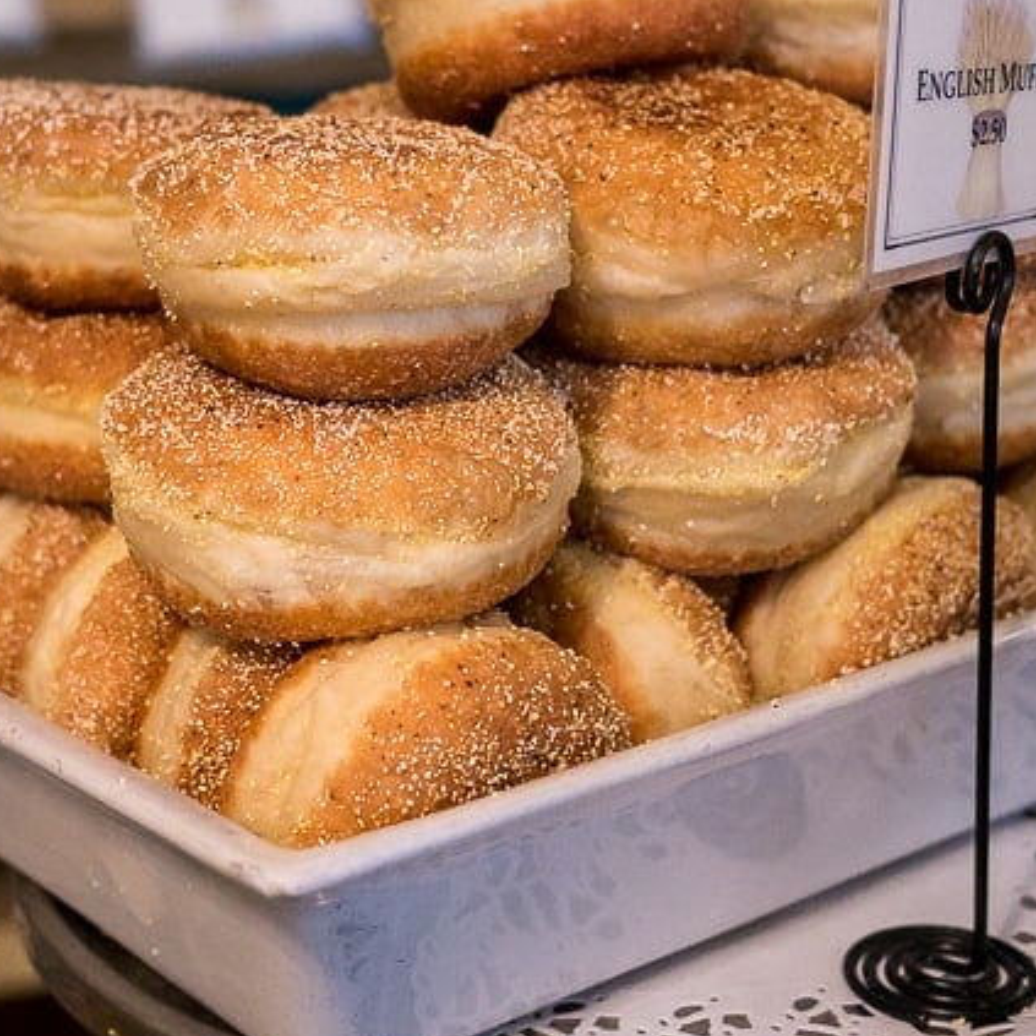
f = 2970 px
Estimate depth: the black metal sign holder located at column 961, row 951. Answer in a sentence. The black metal sign holder located at column 961, row 951 is at a depth of 68.4 centimeters.
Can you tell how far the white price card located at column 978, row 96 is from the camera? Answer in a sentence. The white price card located at column 978, row 96 sits 68.6 centimeters from the camera.
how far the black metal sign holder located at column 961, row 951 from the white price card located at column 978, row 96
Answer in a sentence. As the crow flies, the black metal sign holder located at column 961, row 951 to the white price card located at column 978, row 96 is 19.7 centimeters.
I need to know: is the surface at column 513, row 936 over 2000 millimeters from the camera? No
